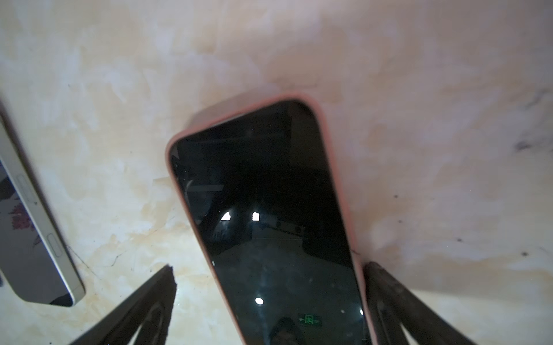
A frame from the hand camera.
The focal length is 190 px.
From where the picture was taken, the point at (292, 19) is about 3 inches away.
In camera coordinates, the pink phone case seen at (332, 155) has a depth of 3 inches.
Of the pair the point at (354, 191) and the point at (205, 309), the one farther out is the point at (205, 309).
